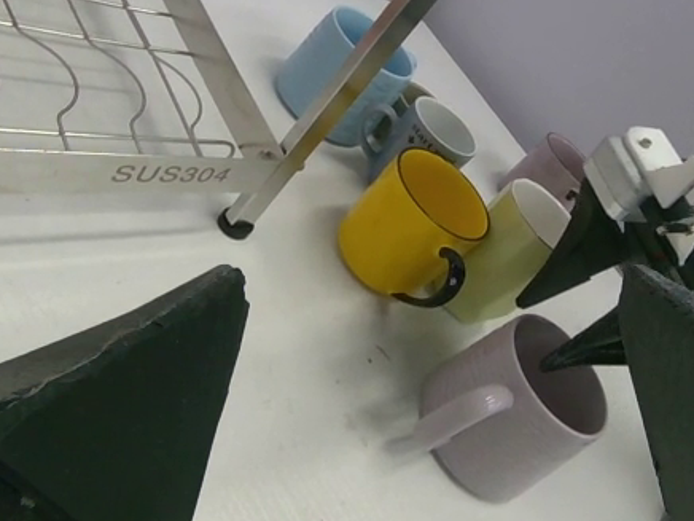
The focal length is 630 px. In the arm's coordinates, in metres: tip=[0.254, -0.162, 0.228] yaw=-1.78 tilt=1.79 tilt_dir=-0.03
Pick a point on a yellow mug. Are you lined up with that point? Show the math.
Yellow mug: pixel (421, 217)
Spot straight below the gripper: below the picture
Gap right in the picture ≈ 0.084 m
Gap up in the picture ≈ 0.235 m
Picture right, in the arm's axes = (cos(yaw), sin(yaw)) = (cos(-1.78), sin(-1.78)) = (-0.208, -0.978)
Picture up, in the arm's axes = (-sin(yaw), cos(yaw)) = (0.978, -0.208)
Move = gap right × picture right + gap up × picture up = 0.084 × (-0.208, -0.978) + 0.235 × (0.978, -0.208) = (0.212, -0.131) m
Target = tip + move = (0.254, -0.162) + (0.212, -0.131) = (0.466, -0.293) m
Length of the move = √(0.212² + (-0.131)²) = 0.249 m
Lined up (within 0.02 m)? 0.249 ≥ 0.02, so no
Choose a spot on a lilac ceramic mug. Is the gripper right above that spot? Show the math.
Lilac ceramic mug: pixel (502, 424)
Spot straight below the gripper: below the picture
Gap right in the picture ≈ 0.172 m
Gap up in the picture ≈ 0.124 m
Picture right, in the arm's axes = (cos(yaw), sin(yaw)) = (cos(-1.78), sin(-1.78)) = (-0.208, -0.978)
Picture up, in the arm's axes = (-sin(yaw), cos(yaw)) = (0.978, -0.208)
Move = gap right × picture right + gap up × picture up = 0.172 × (-0.208, -0.978) + 0.124 × (0.978, -0.208) = (0.085, -0.194) m
Target = tip + move = (0.254, -0.162) + (0.085, -0.194) = (0.339, -0.356) m
Length of the move = √(0.085² + (-0.194)²) = 0.212 m
Lined up (within 0.02 m)? 0.212 ≥ 0.02, so no
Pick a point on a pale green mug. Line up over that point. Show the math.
Pale green mug: pixel (530, 219)
Spot straight below the gripper: below the picture
Gap right in the picture ≈ 0.180 m
Gap up in the picture ≈ 0.298 m
Picture right, in the arm's axes = (cos(yaw), sin(yaw)) = (cos(-1.78), sin(-1.78)) = (-0.208, -0.978)
Picture up, in the arm's axes = (-sin(yaw), cos(yaw)) = (0.978, -0.208)
Move = gap right × picture right + gap up × picture up = 0.180 × (-0.208, -0.978) + 0.298 × (0.978, -0.208) = (0.254, -0.238) m
Target = tip + move = (0.254, -0.162) + (0.254, -0.238) = (0.508, -0.400) m
Length of the move = √(0.254² + (-0.238)²) = 0.348 m
Lined up already (within 0.02 m)? 0.348 ≥ 0.02, so no
